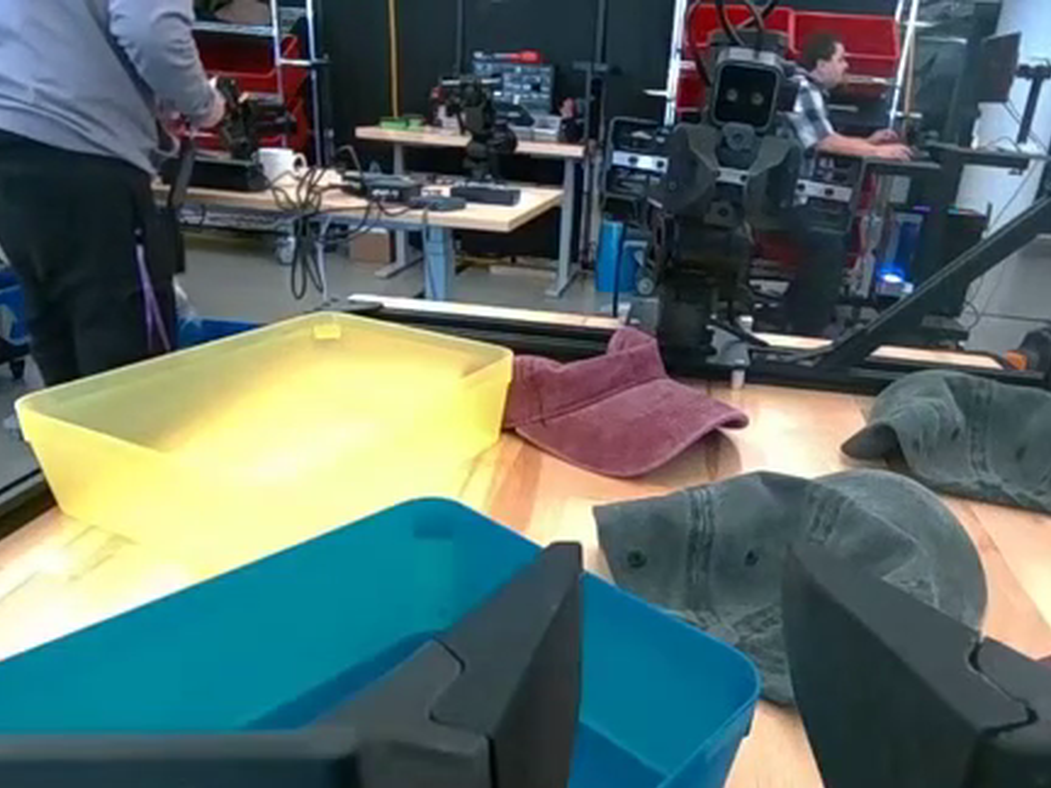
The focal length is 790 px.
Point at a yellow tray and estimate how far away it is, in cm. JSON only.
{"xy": [293, 387], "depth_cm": 62.1}
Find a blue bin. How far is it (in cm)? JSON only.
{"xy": [249, 653], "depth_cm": 31.7}
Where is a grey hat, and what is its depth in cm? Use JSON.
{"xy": [692, 543], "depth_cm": 41.7}
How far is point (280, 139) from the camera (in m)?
2.689
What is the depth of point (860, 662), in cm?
8.1
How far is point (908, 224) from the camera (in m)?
3.648
